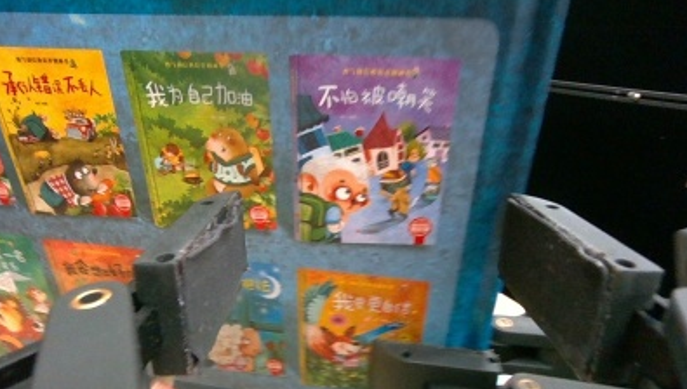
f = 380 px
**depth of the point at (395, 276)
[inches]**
Approximately 4.8 inches.

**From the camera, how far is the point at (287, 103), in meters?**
Approximately 0.111 meters.

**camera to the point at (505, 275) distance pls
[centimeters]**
Approximately 10.7 centimeters.

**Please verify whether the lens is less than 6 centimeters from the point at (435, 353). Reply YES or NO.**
NO.

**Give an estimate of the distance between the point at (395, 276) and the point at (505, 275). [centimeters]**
Approximately 3.3 centimeters.

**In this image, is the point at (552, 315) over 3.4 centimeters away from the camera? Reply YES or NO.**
YES.

